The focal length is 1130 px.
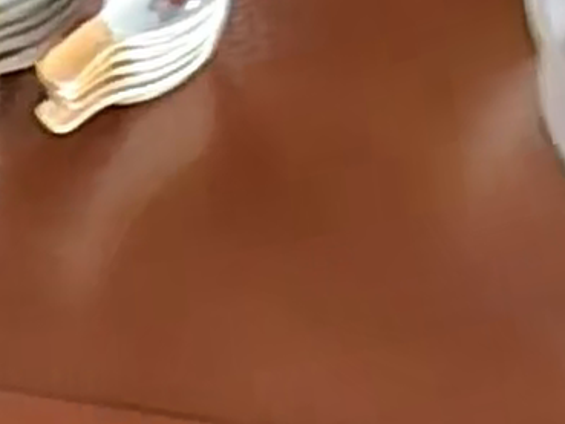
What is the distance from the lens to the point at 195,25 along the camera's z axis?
0.476 m

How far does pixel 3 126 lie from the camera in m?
0.483

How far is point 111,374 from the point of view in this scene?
1.372 feet

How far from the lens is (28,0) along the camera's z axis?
18.74 inches

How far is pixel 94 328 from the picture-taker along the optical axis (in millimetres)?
427

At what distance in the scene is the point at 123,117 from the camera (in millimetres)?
493

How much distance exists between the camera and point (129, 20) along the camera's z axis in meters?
0.474

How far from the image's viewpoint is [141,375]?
16.54 inches

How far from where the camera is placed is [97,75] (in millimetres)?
437

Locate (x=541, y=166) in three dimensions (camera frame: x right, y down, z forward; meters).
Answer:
(0.108, -0.020, 0.501)

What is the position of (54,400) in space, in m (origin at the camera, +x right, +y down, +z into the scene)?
(-0.083, 0.068, 0.406)
